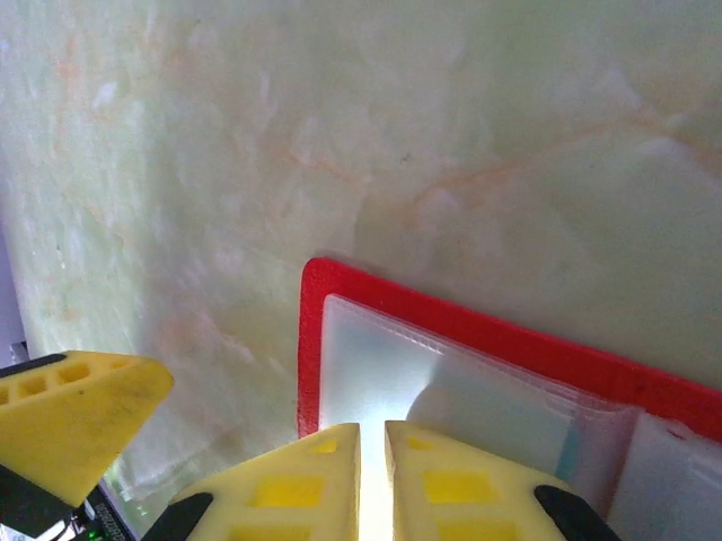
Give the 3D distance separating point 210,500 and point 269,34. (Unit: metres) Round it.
About 0.10 m.
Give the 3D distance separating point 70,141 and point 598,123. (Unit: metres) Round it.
About 0.25 m.
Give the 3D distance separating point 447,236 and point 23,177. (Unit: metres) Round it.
About 0.35 m.
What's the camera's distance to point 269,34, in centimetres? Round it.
About 11 cm.
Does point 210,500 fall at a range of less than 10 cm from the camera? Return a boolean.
True
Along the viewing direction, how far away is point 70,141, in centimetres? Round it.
About 22 cm.
